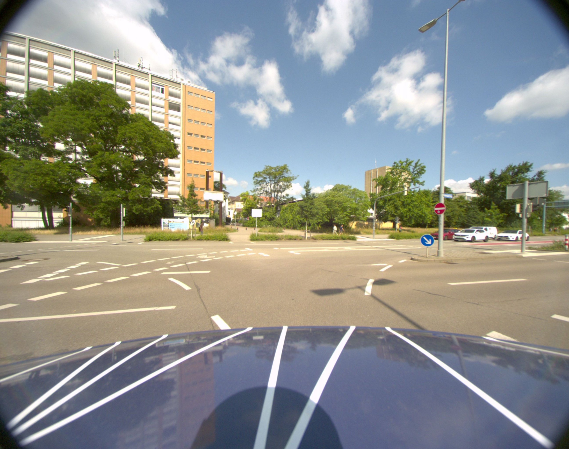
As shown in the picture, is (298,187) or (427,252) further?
(298,187)

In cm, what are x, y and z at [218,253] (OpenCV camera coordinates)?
(-416, 164, 1229)

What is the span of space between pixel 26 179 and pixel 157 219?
14794 mm

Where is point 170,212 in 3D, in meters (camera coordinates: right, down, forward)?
(-19.67, -2.42, 34.29)

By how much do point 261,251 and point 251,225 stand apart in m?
42.8

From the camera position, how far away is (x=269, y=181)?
174 ft

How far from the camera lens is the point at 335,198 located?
2940 centimetres

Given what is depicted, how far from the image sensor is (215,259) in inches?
402

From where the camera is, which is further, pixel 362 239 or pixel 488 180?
pixel 488 180

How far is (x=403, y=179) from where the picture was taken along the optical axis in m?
41.1

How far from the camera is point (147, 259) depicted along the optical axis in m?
9.79

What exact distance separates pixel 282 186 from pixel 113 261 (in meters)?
49.0

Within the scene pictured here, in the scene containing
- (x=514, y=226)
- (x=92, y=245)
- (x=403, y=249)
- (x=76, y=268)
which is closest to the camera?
(x=76, y=268)

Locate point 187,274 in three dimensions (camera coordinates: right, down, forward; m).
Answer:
(-3.44, 1.66, 7.00)

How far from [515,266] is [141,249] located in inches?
797

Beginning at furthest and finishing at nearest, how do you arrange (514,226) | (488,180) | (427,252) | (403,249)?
(488,180)
(514,226)
(403,249)
(427,252)

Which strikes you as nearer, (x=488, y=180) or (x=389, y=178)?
(x=389, y=178)

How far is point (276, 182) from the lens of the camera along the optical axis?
5787 cm

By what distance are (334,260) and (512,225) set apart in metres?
74.2

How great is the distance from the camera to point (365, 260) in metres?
9.55

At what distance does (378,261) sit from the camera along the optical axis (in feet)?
30.7

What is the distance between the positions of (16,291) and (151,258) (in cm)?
506

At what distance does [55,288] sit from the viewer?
5342mm
